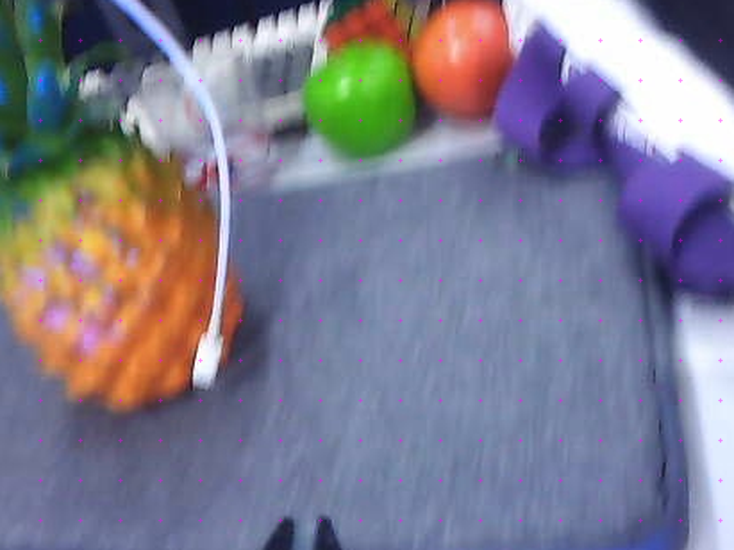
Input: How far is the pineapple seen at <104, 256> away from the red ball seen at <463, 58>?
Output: 286 mm.
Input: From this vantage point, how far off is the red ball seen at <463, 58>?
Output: 528 mm.
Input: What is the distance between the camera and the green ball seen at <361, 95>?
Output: 539 mm.
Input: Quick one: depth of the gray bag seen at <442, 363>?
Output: 343 mm.
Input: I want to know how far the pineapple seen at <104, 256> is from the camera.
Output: 345 mm.
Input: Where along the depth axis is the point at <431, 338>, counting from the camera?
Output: 359 mm.
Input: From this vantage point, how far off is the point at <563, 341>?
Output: 327 mm.
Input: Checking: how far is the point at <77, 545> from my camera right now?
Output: 327 mm.
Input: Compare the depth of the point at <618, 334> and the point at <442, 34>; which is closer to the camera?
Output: The point at <618, 334>.
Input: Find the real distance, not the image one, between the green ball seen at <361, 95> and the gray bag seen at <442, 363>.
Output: 254 mm.
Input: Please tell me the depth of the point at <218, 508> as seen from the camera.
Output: 319 mm.
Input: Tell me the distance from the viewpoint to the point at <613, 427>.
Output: 284 mm.
